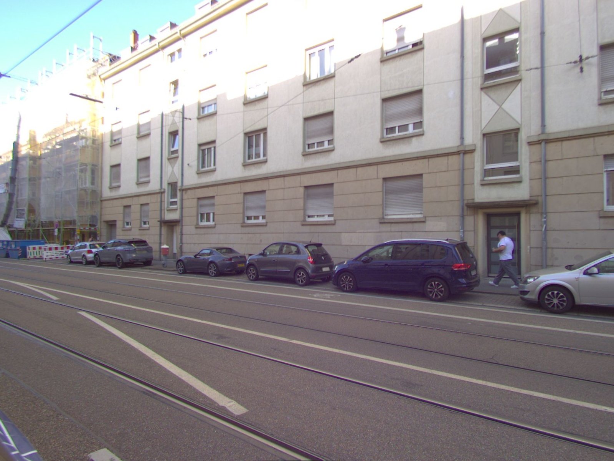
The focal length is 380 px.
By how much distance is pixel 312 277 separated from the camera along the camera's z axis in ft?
43.8

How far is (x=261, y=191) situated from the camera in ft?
65.5

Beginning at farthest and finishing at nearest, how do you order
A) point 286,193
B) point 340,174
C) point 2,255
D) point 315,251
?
point 2,255, point 286,193, point 340,174, point 315,251

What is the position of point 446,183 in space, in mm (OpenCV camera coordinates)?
(5126, -1686, 14139)

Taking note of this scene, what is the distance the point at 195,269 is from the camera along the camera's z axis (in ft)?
55.8

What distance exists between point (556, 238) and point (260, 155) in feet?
52.9

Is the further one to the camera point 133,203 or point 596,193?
point 133,203

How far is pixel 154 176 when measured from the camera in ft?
86.2

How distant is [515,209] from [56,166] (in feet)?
113

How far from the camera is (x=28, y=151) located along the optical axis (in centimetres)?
3658

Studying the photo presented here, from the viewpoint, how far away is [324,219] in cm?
1771

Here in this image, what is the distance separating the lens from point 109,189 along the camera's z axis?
99.0ft

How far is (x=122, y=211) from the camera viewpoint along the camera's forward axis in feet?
94.6

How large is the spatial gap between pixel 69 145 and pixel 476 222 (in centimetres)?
3113

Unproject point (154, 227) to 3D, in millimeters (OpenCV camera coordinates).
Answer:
(-10469, -212, 26095)

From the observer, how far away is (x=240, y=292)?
36.8 ft

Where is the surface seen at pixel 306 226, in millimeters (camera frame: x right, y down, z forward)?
(-37, -201, 18029)

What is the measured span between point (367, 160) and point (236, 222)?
851 cm

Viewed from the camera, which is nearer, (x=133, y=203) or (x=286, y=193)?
(x=286, y=193)

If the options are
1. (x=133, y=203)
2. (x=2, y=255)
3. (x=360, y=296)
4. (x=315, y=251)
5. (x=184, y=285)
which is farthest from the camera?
(x=2, y=255)

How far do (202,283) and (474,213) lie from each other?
1002 cm

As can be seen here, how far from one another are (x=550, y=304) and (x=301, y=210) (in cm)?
1134

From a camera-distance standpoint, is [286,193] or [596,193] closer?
[596,193]
